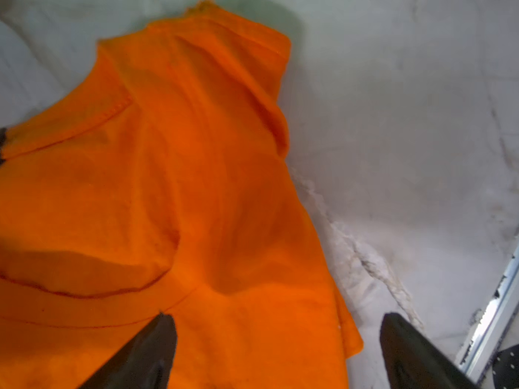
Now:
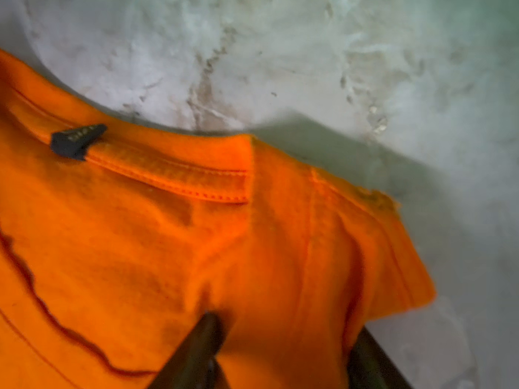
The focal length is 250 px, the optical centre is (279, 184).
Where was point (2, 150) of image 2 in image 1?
out of view
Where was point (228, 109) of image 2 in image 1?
out of view
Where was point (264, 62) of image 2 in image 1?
out of view
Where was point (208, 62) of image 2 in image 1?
out of view
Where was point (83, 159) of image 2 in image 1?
moved
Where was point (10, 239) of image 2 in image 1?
out of view
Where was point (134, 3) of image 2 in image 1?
out of view
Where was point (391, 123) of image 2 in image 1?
out of view
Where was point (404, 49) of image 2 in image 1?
out of view
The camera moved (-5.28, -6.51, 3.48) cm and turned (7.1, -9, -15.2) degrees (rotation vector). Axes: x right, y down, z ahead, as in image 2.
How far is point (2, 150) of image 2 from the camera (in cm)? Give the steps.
In image 1: out of view, so can't triangulate
Depth ≈ 10.9 cm
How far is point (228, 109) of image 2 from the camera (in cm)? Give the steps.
In image 1: out of view, so can't triangulate
Depth ≈ 9.7 cm
